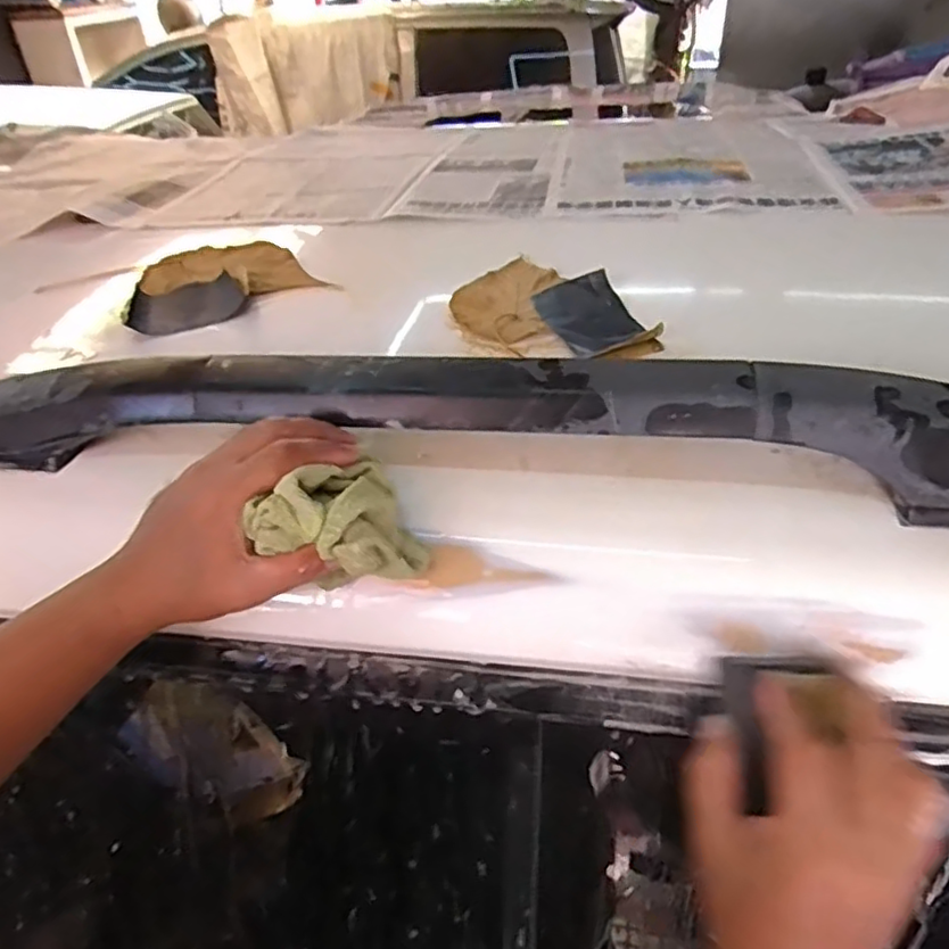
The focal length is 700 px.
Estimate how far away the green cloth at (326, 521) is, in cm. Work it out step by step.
Opposite edges: (251, 546), (428, 546)
True span: about 9.8 cm
Span in the image = 428 - 251 = 177 px
Distance = focal length * true span / span in the image = 700 * 9.8 / 177 = 38.8 cm
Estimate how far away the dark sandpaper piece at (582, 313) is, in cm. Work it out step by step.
Opposite edges: (564, 279), (614, 351)
True span: about 7.0 cm
Span in the image = sqrt((614 - 564)^2 + (351 - 279)^2) = 88 px
Distance = focal length * true span / span in the image = 700 * 7.0 / 88 = 55.7 cm
